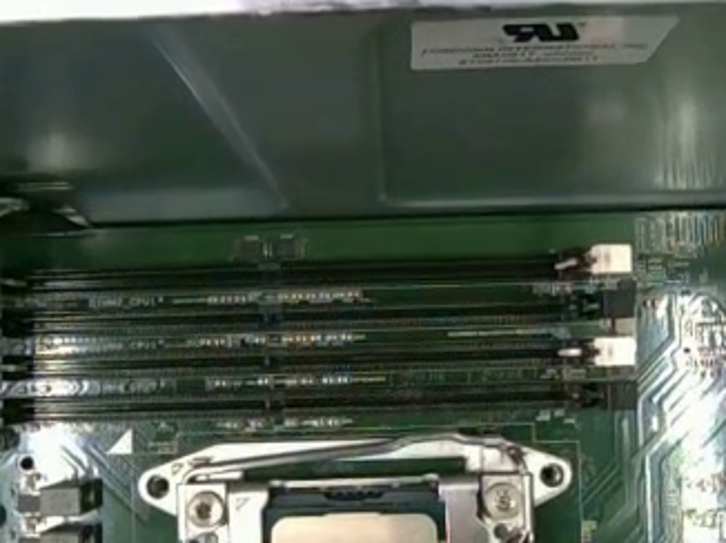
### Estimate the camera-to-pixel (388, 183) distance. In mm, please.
184 mm

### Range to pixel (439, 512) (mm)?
202 mm

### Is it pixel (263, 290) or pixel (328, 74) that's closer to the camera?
Pixel (328, 74)

